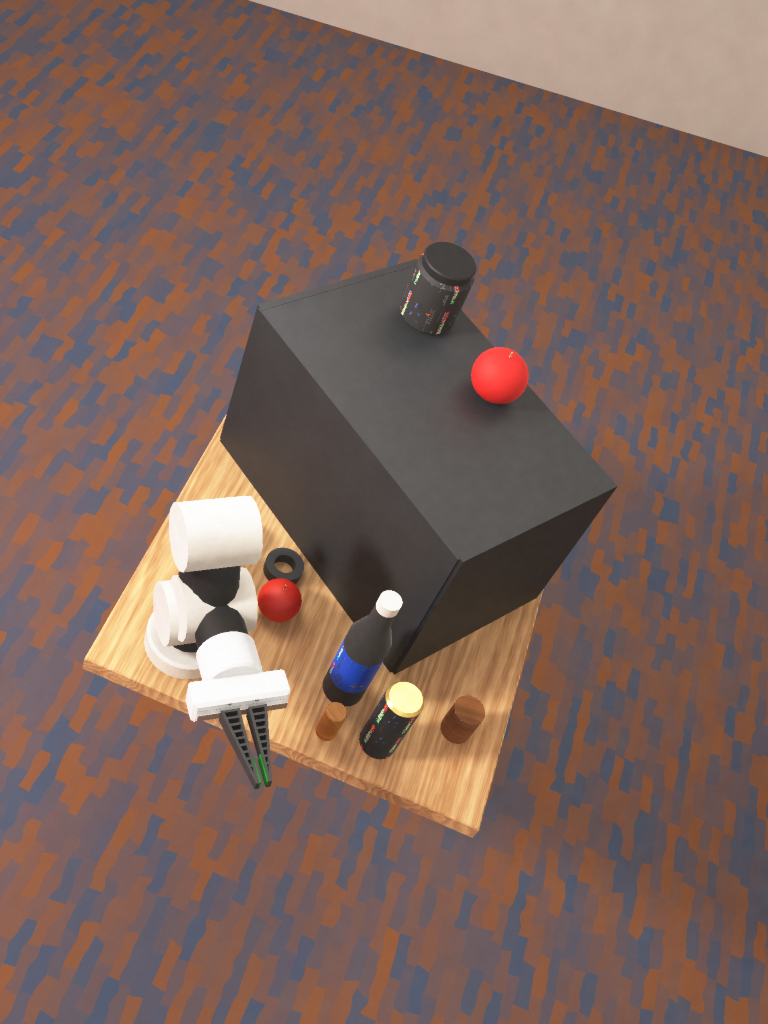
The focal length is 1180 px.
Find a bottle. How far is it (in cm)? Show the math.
Location: (362, 652)
Opposite edges: (345, 637), (384, 658)
Size in the image = √((384 - 345)² + (658 - 637)²) = 44 px
Real size ≈ 5.9 cm
Distance = focal length · real size / size in the image = 1180 · 5.9 / 44 = 158.2 cm
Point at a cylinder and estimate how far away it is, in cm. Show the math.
Location: (462, 719)
Opposite edges: (447, 739), (477, 699)
Size in the image = √((477 - 447)² + (739 - 699)²) = 50 px
Real size ≈ 7.2 cm
Distance = focal length · real size / size in the image = 1180 · 7.2 / 50 = 169.9 cm
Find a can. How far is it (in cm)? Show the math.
Location: (391, 719)
Opposite edges: (374, 709), (407, 730)
Size in the image = √((407 - 374)² + (730 - 709)²) = 39 px
Real size ≈ 5.1 cm
Distance = focal length · real size / size in the image = 1180 · 5.1 / 39 = 154.3 cm
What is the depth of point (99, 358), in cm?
287.3
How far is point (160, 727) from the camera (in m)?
2.344
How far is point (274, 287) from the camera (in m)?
3.207
